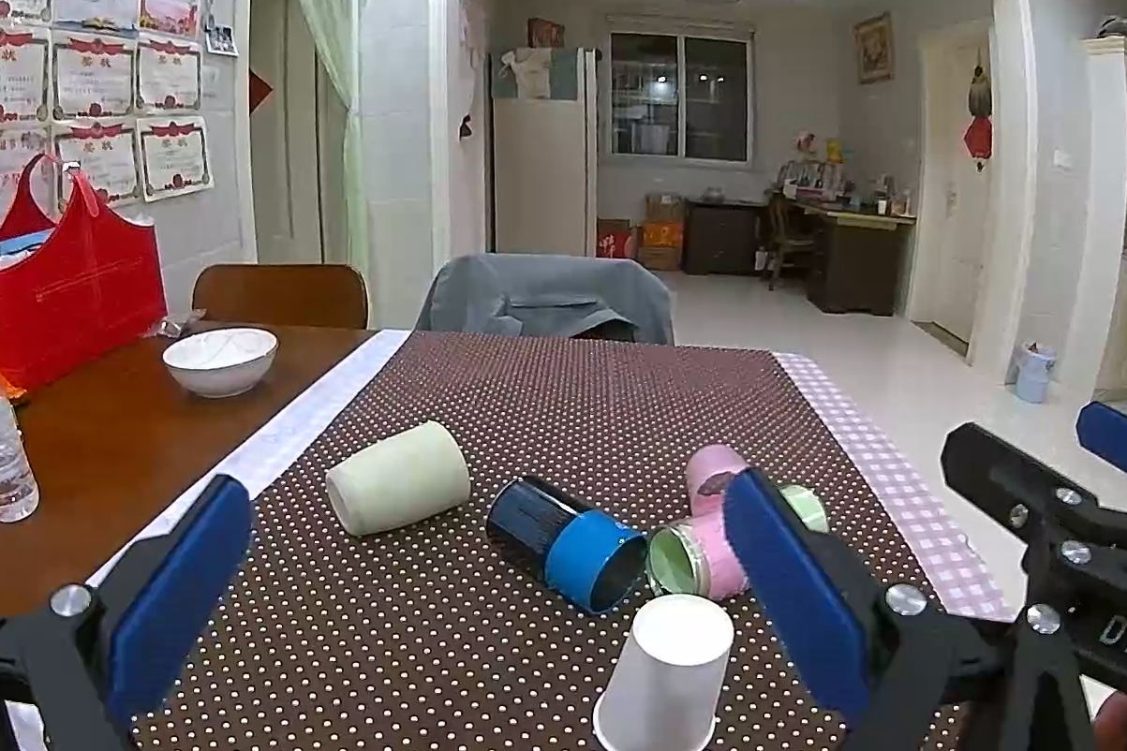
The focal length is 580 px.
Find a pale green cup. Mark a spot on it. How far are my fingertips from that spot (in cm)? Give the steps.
Where the fingertips would meet: pixel (483, 465), depth ≈ 13.1 cm
Pale green cup: pixel (398, 477), depth ≈ 44.2 cm
Forward = object depth − fingertip depth = 44.2 − 13.1 = 31.1 cm
Right of the fingertips ≈ -6.7 cm
Down from the fingertips ≈ 9.3 cm
Total distance = √(forward² + right² + down²) = √(31.1² + (-6.7)² + 9.3²) = 33.1 cm
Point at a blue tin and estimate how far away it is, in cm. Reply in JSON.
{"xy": [567, 542], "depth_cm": 36.1}
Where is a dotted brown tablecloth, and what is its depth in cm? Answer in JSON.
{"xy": [387, 718], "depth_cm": 27.1}
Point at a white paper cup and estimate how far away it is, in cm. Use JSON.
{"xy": [665, 683], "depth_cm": 22.4}
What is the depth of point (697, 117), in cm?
468.8
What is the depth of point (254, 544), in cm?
42.5
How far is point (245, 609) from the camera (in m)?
0.35
